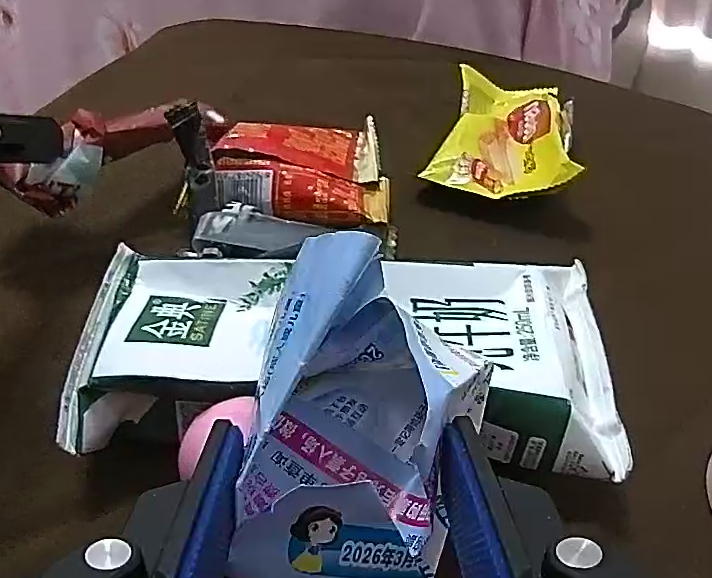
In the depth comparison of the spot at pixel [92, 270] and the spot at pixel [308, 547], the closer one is the spot at pixel [308, 547].
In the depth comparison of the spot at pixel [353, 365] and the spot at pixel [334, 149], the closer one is the spot at pixel [353, 365].
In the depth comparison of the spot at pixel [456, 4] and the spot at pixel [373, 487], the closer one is the spot at pixel [373, 487].
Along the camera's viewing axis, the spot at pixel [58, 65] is 0.790 meters out.
